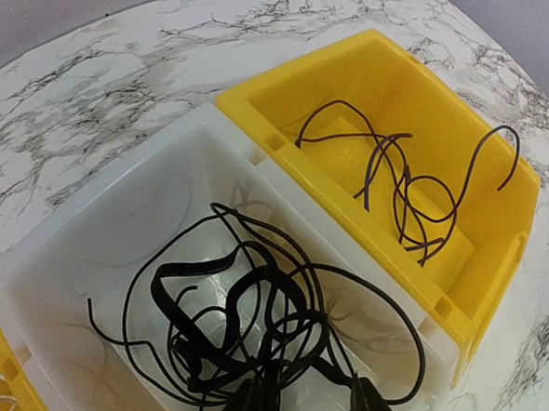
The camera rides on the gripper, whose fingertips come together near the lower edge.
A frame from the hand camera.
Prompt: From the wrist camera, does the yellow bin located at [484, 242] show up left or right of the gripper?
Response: The yellow bin located at [484, 242]? right.

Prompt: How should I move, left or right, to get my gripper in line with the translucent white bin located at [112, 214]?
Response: Should be left.

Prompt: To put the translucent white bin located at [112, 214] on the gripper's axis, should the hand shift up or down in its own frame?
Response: Move the gripper up.

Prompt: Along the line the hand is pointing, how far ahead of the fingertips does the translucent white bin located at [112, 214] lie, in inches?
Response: About 1.4 in.

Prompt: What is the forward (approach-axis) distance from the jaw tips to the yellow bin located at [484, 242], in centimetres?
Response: About 11.7 cm, forward only.

